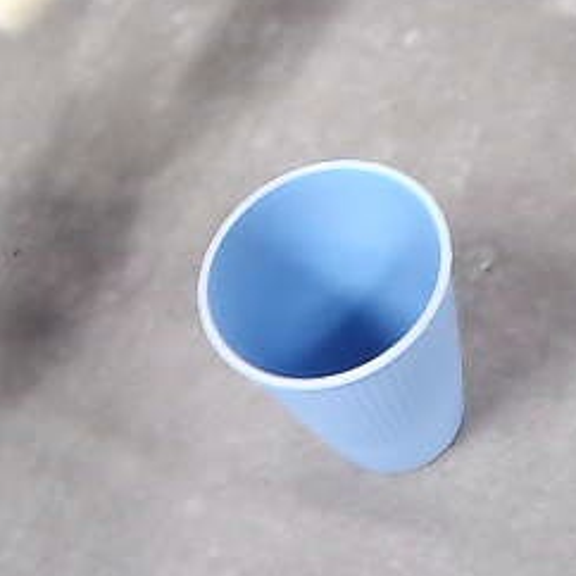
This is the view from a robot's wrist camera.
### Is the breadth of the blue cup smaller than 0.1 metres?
yes

